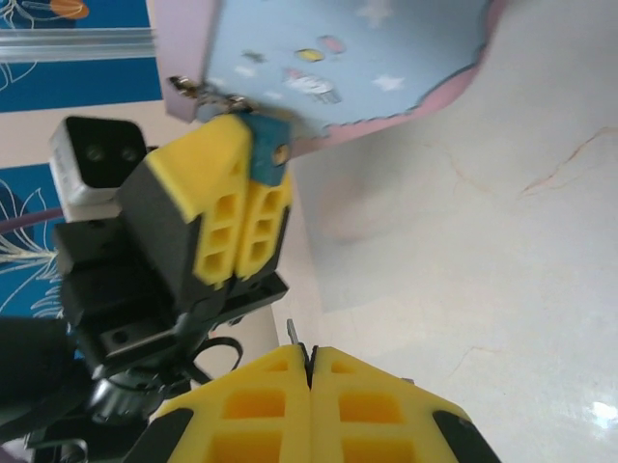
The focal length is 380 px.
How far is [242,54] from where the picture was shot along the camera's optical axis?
11.5cm

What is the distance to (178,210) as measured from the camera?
135mm

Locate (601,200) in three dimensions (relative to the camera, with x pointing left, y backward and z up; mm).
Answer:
(-95, -121, 10)

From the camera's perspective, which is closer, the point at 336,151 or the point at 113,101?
the point at 336,151

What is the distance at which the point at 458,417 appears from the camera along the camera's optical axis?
6.1 cm

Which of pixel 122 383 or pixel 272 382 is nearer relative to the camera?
pixel 272 382

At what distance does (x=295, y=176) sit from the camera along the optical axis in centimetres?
43.4

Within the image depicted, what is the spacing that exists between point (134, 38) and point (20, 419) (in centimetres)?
80.3

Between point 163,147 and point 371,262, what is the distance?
0.615ft

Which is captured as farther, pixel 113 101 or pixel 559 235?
pixel 113 101

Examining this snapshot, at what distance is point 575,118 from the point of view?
12.5 centimetres

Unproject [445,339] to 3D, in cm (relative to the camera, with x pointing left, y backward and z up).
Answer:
(-7.9, -21.6, -6.1)

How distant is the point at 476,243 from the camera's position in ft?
0.588

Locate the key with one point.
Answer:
(294, 335)

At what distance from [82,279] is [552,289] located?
0.187m

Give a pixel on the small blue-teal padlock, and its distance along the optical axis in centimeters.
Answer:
(269, 152), 14.0 centimeters

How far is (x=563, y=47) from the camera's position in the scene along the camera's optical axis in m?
0.124

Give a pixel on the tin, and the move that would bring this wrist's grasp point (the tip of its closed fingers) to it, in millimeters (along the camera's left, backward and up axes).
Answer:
(367,58), offset (-14, 0, 77)

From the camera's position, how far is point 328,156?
331 millimetres

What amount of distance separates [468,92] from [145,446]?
173 mm
